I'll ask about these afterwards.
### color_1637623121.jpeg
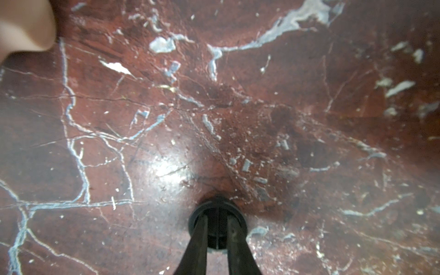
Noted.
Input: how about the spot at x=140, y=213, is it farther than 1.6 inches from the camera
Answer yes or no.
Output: yes
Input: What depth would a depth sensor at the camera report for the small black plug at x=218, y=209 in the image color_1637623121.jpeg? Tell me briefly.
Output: Roughly 3.7 inches.
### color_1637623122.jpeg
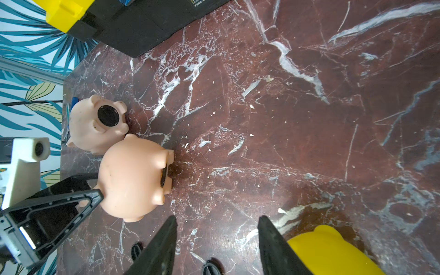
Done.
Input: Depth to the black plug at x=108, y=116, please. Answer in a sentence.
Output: The depth is 13.3 inches.
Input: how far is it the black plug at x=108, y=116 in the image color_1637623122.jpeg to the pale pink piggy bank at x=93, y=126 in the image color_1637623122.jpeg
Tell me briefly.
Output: About 1.7 inches apart.
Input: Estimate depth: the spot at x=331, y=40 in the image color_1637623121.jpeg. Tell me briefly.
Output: 2.9 inches or so.
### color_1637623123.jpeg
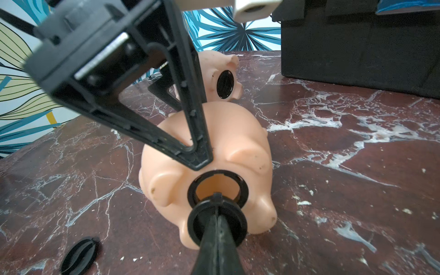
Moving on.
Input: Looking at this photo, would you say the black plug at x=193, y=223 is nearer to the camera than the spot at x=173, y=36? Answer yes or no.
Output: no
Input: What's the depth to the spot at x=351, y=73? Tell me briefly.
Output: Depth: 9.8 inches.
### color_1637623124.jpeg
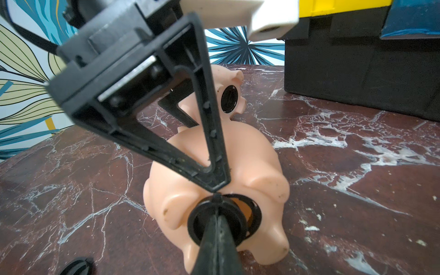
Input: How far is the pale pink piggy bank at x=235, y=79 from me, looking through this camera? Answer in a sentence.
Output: That's 10.0 inches.
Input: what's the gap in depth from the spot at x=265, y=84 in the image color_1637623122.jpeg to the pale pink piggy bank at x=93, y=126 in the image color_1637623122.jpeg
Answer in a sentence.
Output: Depth difference is 3.0 inches.
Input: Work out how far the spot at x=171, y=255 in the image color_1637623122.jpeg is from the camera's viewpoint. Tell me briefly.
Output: About 3.4 inches.
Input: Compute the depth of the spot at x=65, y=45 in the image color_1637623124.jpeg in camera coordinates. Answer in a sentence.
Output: I'd say 2.8 inches.
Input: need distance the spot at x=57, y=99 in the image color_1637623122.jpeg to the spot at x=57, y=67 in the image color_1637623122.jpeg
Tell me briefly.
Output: Roughly 5.0 inches in a straight line.
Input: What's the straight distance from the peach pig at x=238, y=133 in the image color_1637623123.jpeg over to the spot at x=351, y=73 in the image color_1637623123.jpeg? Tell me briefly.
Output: ~10.4 inches
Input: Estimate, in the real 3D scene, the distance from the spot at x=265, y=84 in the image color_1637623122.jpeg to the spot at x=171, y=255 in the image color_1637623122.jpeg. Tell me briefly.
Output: 8.5 inches or so.
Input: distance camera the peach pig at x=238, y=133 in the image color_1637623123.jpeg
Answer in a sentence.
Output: I'd estimate 4.2 inches.
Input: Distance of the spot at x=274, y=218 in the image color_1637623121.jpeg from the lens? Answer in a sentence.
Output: That's 3.8 inches.
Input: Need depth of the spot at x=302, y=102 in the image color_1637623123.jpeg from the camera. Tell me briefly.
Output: Somewhere near 10.4 inches.
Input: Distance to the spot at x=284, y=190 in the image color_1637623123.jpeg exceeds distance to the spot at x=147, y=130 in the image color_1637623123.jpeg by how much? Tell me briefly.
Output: Around 3.3 inches, I think.
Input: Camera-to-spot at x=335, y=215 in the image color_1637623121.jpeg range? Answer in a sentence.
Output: That's 3.7 inches.
